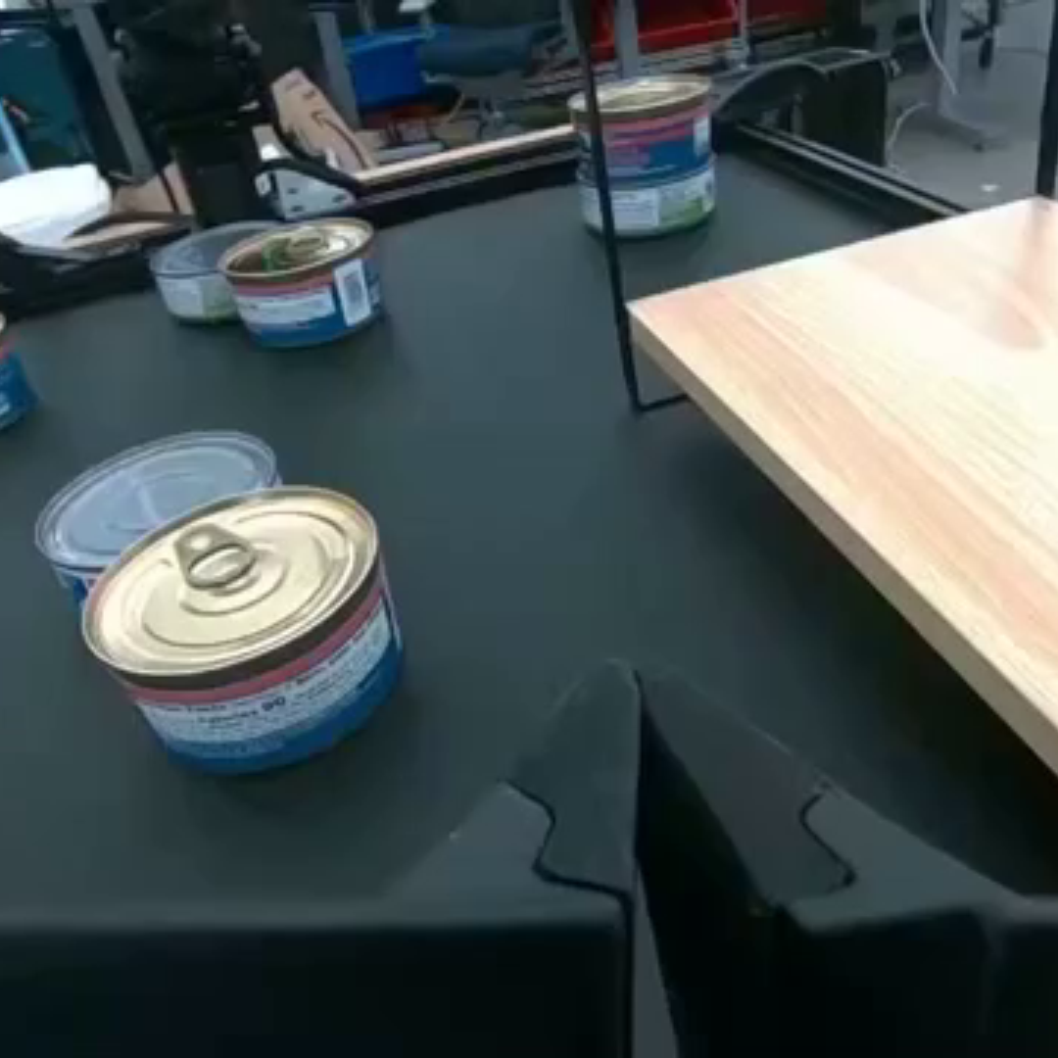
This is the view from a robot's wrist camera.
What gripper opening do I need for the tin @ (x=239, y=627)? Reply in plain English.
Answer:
7.5 cm wide.
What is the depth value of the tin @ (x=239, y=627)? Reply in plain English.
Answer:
It's about 25.2 cm away.
